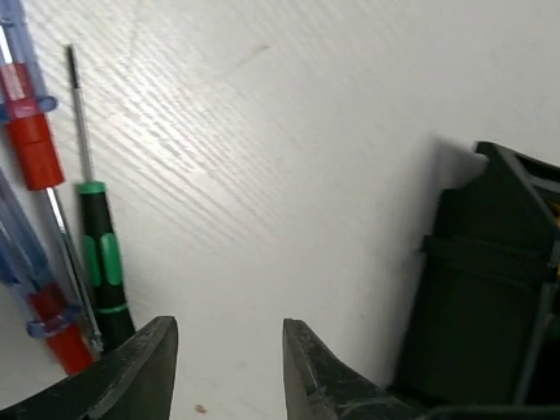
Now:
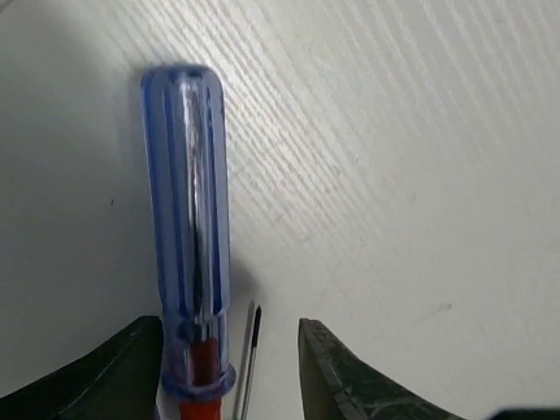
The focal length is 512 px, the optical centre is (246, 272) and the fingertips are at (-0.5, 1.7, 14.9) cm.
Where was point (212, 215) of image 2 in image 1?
out of view
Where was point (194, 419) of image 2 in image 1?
[23, 148]
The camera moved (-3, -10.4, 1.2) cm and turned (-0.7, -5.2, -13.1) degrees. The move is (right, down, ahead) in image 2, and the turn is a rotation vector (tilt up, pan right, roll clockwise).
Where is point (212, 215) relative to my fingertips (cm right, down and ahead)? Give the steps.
Match in image 1: out of view, so can't triangulate
Estimated depth: about 14.2 cm
Right of the camera = (x - centre x) * depth / focal length = (212 - 246) * 14.2 / 512 = -0.9 cm
Down from the camera = (y - centre y) * depth / focal length = (215 - 272) * 14.2 / 512 = -1.6 cm
From the fingertips = (right, down, depth) - fingertips = (-0.9, -1.6, 14.2) - (-0.5, 1.7, 14.9) = (-0.4, -3.3, -0.7) cm
Is that point where the fingertips would close? no
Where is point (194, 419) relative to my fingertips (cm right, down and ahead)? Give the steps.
Match in image 1: (23, 148)
Lens distortion: small
Corrected for the turn = (23, 148) rotated by (0.7, 5.2, 13.1) degrees = (108, 105)
Shift in y = 105 - 419 = -314 px
Pixels from centre = 105 - 272 = -167 px
Depth = (focal length * move down - pixels from centre * move ahead) / shift = (512 * (-10.4) - (-167) * 1.2) / (-314) = (-5324.8 - (-200.4)) / (-314) = -5124.4 / (-314) = 16.3 cm
Right of the camera = (x - centre x) * depth / focal length = (194 - 246) * 16.3 / 512 = -1.7 cm
Down from the camera = (y - centre y) * depth / focal length = (419 - 272) * 16.3 / 512 = 4.7 cm
From the fingertips = (right, down, depth) - fingertips = (-1.7, 4.7, 16.3) - (-0.5, 1.7, 14.9) = (-1.2, 3.0, 1.4) cm
Is that point where the fingertips would close? no
